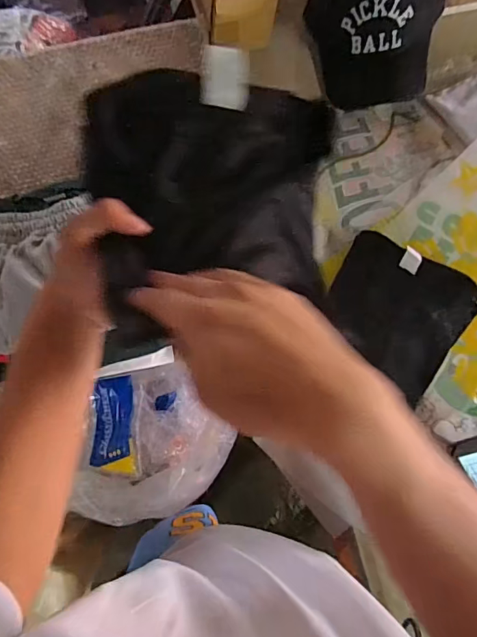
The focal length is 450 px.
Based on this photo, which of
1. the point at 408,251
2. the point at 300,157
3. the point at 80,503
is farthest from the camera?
the point at 80,503

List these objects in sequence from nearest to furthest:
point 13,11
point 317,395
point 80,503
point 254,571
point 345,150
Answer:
point 317,395
point 254,571
point 345,150
point 80,503
point 13,11

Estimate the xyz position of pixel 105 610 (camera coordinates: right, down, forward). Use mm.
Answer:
(-104, 227, 342)

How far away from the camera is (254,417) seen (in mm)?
215

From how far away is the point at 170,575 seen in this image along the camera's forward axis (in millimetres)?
439

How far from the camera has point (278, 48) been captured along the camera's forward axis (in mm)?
775

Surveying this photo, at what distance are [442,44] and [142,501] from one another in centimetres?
104.1

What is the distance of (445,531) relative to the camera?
235 millimetres

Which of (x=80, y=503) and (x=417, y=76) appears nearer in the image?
(x=417, y=76)

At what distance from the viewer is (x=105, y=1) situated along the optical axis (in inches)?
65.46

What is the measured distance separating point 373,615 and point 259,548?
0.16 meters

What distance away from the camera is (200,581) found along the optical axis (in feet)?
1.45

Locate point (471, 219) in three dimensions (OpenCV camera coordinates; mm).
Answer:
(355, -151, 713)

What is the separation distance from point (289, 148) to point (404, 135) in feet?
1.60

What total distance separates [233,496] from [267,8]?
1.08m

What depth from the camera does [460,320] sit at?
692mm

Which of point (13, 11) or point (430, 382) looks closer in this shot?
point (430, 382)

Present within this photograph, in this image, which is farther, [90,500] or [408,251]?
[90,500]

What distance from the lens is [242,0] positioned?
661 mm

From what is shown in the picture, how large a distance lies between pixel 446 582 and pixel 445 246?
57.1 centimetres

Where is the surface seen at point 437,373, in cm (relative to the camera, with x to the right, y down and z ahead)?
(30.2, 8.5, 70.2)

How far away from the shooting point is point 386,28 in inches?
27.83

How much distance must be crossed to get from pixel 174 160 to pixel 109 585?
354 millimetres
